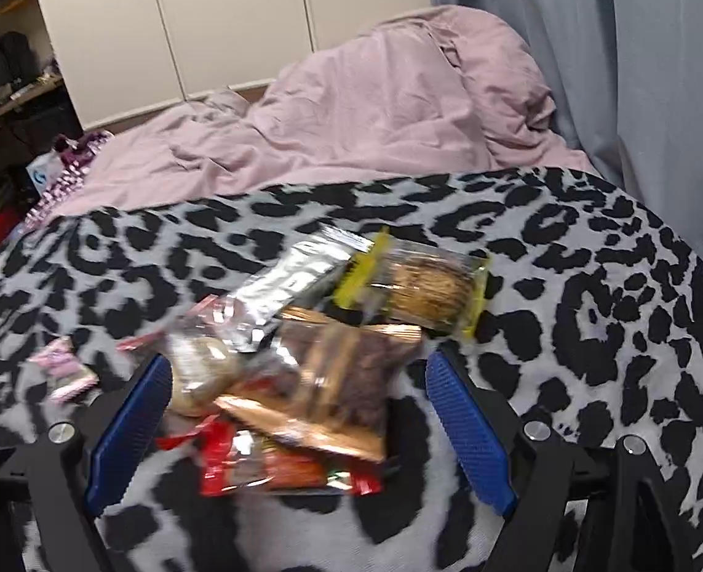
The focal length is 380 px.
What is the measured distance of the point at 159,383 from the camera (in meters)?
0.093

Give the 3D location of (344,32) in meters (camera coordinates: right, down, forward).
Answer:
(0.001, -0.764, 0.966)

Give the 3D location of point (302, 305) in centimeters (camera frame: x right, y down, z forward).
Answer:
(-2.5, 1.0, 19.6)

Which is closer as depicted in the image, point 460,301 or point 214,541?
point 214,541

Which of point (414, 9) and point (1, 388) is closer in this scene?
point (1, 388)

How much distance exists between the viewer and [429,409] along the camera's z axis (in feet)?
0.511

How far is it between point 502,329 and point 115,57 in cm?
134.0

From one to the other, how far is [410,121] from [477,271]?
496 mm

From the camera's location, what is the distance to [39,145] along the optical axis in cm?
103.7

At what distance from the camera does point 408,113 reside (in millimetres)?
602

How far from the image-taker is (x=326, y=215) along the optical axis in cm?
25.5

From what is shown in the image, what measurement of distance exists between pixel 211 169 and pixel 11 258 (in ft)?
1.283

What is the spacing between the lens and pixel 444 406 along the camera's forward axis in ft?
0.341

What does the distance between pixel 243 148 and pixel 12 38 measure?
1544mm

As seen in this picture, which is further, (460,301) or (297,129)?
(297,129)

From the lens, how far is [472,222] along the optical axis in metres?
0.241

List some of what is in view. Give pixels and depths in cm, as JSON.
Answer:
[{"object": "silver pouch", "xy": [295, 277], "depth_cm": 20.0}, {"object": "small pink sweet", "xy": [67, 369], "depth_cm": 15.9}, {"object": "red wrapper", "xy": [258, 468], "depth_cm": 13.4}, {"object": "yellow-edged cookie pack", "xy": [424, 289], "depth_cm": 17.6}, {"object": "bronze bag", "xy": [338, 382], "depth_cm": 13.8}]

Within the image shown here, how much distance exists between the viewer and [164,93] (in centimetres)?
102.5
